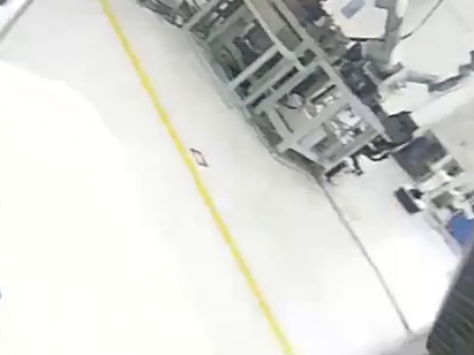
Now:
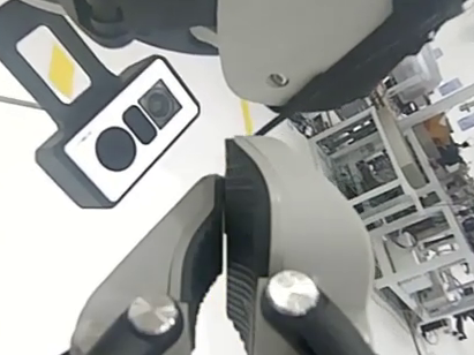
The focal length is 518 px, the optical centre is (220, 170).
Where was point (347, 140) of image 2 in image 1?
[218, 20]
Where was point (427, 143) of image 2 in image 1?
[293, 3]
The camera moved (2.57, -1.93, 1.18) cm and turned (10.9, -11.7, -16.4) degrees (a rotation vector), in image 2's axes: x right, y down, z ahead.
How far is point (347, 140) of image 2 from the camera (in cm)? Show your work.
Same point in image 1: (218, 20)
Lens distortion: small
With the camera's turn undone = (218, 20) rotated by (-10.9, 11.7, 16.4) degrees = (351, 139)
Disparity in x = 351 − 347 = 4 px, too small to triangulate
Estimated depth ≈ 463.9 cm
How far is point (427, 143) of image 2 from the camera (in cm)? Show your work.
Same point in image 1: (293, 3)
Lens distortion: small
With the camera's turn undone = (293, 3) rotated by (-10.9, 11.7, 16.4) degrees = (432, 142)
Disparity in x = 432 − 427 = 5 px, too small to triangulate
Estimated depth ≈ 448.0 cm
